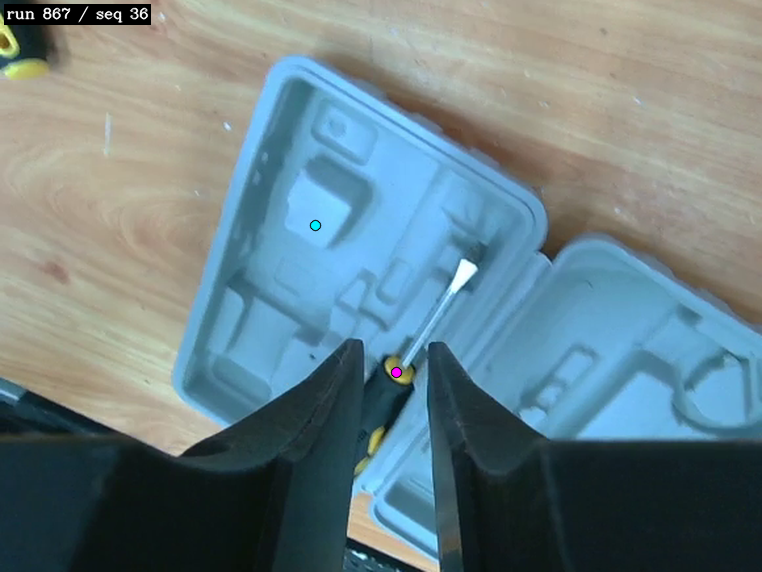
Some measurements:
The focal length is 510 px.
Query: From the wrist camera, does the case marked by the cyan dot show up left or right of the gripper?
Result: left
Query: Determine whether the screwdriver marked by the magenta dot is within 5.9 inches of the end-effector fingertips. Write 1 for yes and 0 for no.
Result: 1
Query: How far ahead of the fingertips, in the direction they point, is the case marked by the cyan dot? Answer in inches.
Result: 3.2 inches
